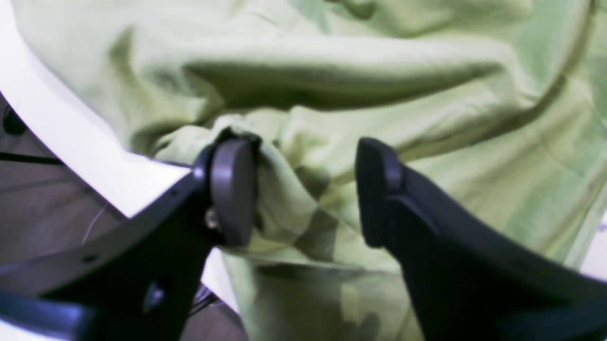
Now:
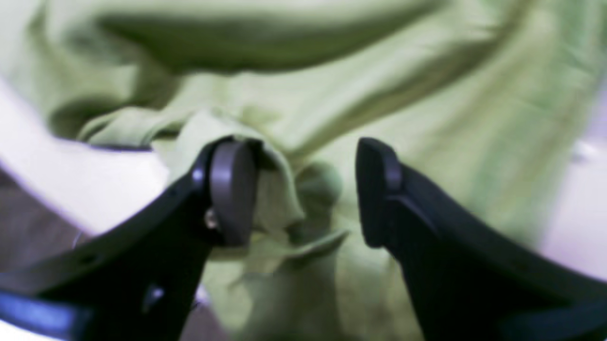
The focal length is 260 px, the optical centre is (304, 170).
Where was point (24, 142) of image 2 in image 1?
[91, 140]
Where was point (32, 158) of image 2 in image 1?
[95, 156]
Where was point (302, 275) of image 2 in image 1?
[336, 306]
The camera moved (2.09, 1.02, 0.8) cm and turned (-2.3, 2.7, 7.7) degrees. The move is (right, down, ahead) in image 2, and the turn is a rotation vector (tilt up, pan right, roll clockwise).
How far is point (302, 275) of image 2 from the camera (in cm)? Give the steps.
Match in image 1: (336, 306)
Lens distortion: small
Without the rotation = (336, 306) rotated by (2.3, -2.7, -7.7) degrees = (340, 288)
Parallax in x = 340 - 302 = 38 px
Pixels from centre = 340 - 304 = 36 px
Depth = (focal length × move right - pixels from centre × move ahead) / parallax = (260 × 2.09 - 36 × 0.8) / 38 = (543.4 - 28.8) / 38 = 514.6 / 38 = 13.5 cm
